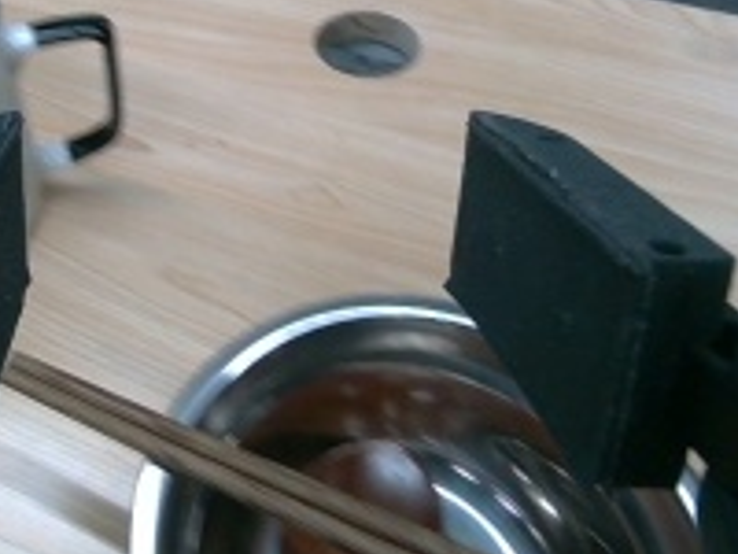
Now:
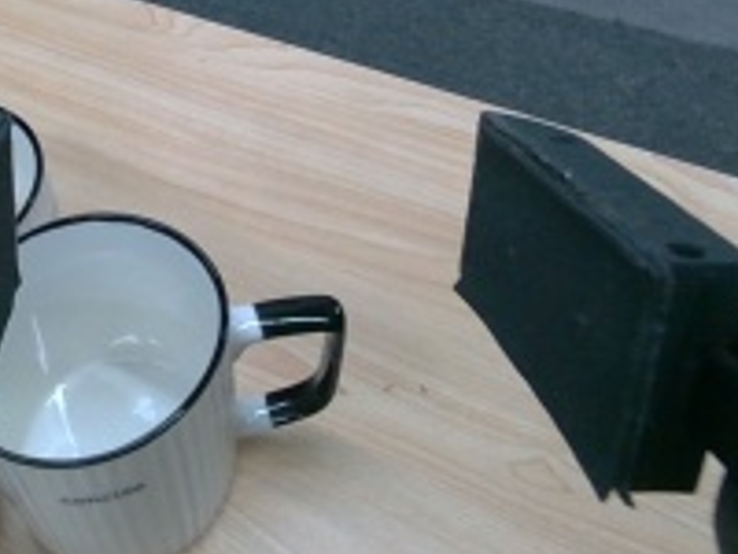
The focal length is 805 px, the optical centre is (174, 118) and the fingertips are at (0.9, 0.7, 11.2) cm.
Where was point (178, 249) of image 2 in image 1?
out of view
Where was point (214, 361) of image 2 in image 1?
out of view
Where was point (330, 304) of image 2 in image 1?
[100, 19]
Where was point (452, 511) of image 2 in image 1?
[233, 228]
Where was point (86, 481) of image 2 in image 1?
out of view
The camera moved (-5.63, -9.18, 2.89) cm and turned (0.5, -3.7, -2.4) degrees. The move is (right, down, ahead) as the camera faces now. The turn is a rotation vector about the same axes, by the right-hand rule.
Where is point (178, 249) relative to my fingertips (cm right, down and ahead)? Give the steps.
Match in image 1: out of view, so can't triangulate
Depth by eye: about 26.1 cm
Right of the camera = (x - centre x) * depth / focal length = (178 - 174) * 26.1 / 805 = 0.1 cm
Down from the camera = (y - centre y) * depth / focal length = (249 - 118) * 26.1 / 805 = 4.2 cm
From the fingertips = (right, down, depth) - fingertips = (0.1, 4.2, 26.1) - (0.9, 0.7, 11.2) = (-0.8, 3.5, 14.9) cm
Between the fingers? no
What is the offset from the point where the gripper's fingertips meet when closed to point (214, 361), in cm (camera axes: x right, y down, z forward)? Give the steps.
Match in image 1: out of view, so can't triangulate
Depth by eye: about 22.8 cm
Right of the camera = (x - centre x) * depth / focal length = (214 - 174) * 22.8 / 805 = 1.1 cm
Down from the camera = (y - centre y) * depth / focal length = (361 - 118) * 22.8 / 805 = 6.9 cm
From the fingertips = (right, down, depth) - fingertips = (1.1, 6.9, 22.8) - (0.9, 0.7, 11.2) = (0.2, 6.2, 11.6) cm
Between the fingers? no
